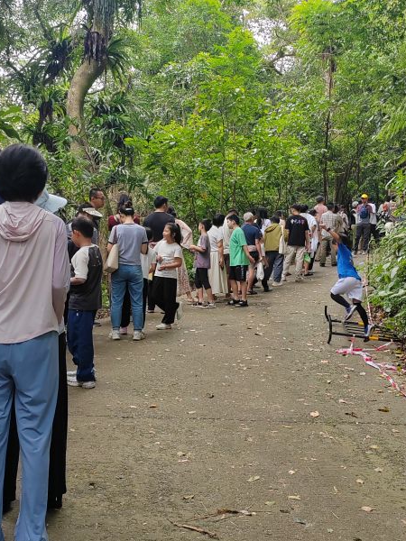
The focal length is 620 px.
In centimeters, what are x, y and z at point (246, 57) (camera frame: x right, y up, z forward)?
(126, 615, 1786)

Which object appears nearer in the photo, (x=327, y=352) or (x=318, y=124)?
(x=327, y=352)

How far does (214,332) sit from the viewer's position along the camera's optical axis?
964 centimetres

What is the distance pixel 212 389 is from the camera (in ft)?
21.5

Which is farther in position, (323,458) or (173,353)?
(173,353)

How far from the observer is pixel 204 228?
12256mm

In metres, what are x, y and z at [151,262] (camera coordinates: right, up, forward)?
(-0.85, 0.13, 10.27)

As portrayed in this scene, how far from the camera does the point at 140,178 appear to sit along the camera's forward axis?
15.1 meters

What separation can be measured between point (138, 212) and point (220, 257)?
5174mm

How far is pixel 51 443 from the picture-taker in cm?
364

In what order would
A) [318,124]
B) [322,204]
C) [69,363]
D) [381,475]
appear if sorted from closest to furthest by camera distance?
[381,475] → [69,363] → [322,204] → [318,124]

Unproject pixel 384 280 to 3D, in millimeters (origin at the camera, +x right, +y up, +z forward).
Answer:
(3052, -171, 10405)

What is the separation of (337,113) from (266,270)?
1171 cm

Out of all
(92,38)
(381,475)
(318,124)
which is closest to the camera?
(381,475)

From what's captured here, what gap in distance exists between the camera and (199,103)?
1595cm

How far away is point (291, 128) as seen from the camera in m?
19.3

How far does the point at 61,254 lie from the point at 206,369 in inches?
173

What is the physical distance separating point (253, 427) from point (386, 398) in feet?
5.69

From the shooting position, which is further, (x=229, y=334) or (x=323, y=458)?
(x=229, y=334)

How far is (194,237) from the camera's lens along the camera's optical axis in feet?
53.6

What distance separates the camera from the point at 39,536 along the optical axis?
3162mm

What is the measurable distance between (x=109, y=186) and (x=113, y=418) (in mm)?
9533

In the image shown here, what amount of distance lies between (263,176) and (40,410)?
13846 mm
